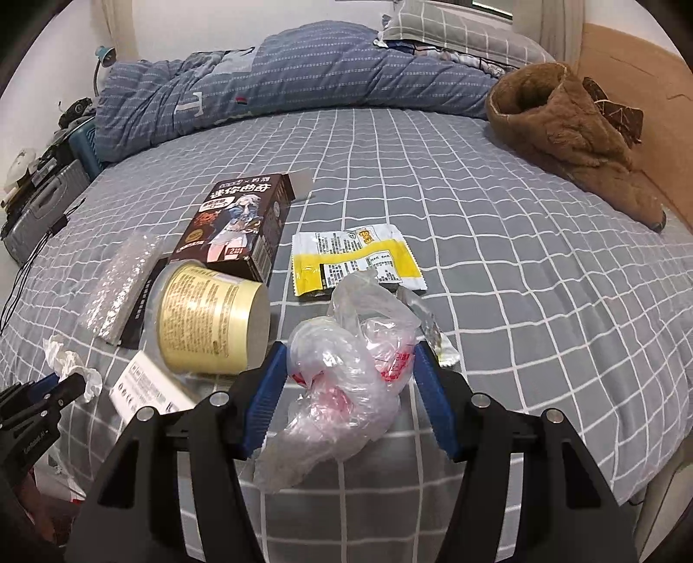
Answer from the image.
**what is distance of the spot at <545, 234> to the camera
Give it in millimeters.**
271 millimeters.

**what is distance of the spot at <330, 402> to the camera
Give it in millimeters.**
97 millimeters.

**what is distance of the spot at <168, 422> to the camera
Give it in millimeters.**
61 millimeters.

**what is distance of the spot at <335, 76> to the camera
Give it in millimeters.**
581 millimeters.

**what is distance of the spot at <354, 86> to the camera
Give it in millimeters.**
607 millimeters.

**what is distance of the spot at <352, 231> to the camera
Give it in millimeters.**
268 millimeters.

